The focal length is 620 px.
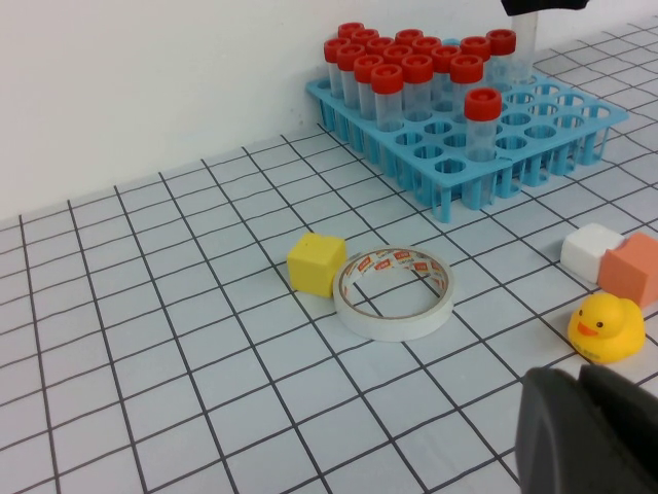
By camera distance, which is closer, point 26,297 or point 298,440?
point 298,440

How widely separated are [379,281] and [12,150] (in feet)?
1.224

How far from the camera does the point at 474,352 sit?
43.4cm

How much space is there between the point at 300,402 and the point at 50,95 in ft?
1.269

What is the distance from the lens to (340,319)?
1.540 feet

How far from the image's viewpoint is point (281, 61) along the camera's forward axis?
68.6cm

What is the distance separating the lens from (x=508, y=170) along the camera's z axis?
563mm

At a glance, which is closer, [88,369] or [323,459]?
[323,459]

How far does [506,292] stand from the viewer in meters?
0.481

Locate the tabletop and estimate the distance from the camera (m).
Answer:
(154, 361), 0.453 m

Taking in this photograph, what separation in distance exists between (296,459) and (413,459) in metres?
0.070

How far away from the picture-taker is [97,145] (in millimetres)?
634

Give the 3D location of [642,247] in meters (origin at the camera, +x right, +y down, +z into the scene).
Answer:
(0.224, -0.004, 0.455)

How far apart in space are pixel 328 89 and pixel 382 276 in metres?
0.292

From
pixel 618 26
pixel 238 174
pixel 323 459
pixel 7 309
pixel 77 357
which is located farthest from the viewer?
pixel 618 26

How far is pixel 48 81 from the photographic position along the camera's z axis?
58.1 centimetres

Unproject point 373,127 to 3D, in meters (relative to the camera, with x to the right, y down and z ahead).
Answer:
(0.042, -0.126, 0.622)

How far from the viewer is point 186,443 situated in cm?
39.4
